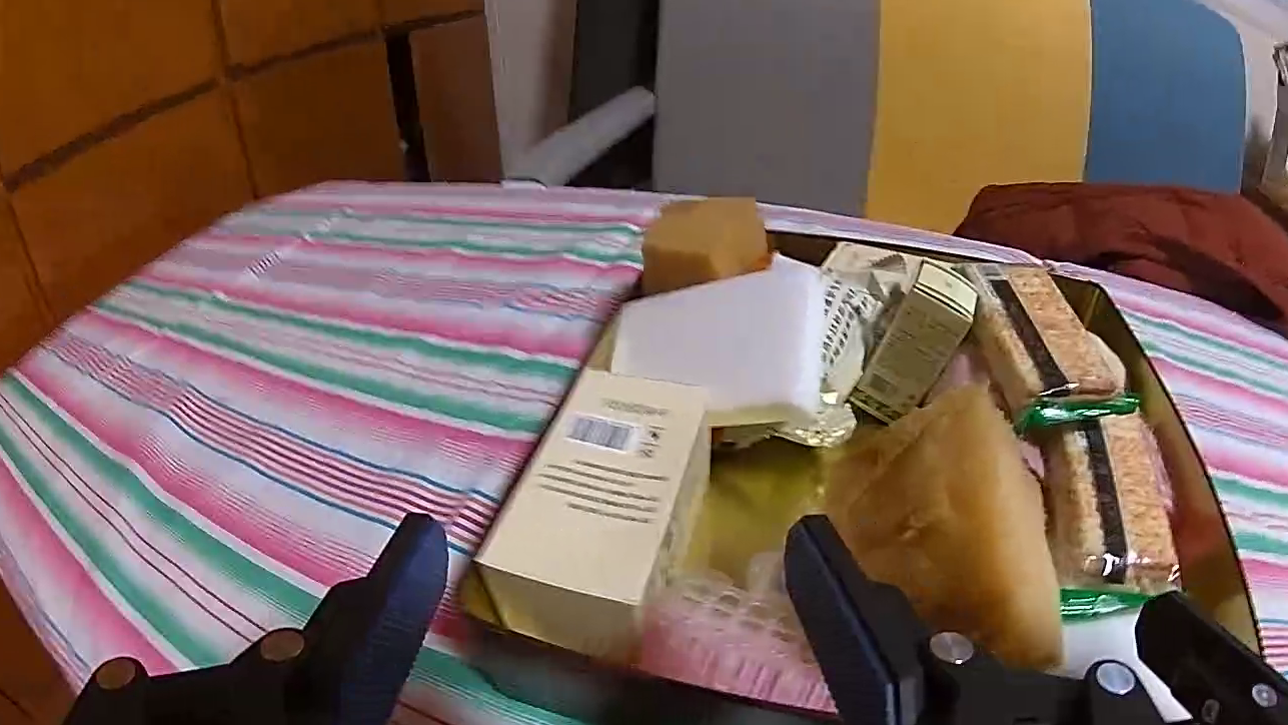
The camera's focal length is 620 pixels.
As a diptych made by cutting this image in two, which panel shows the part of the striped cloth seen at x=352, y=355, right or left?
left
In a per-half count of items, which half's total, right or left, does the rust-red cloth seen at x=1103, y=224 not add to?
left
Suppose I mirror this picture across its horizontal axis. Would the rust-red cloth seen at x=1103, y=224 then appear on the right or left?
right
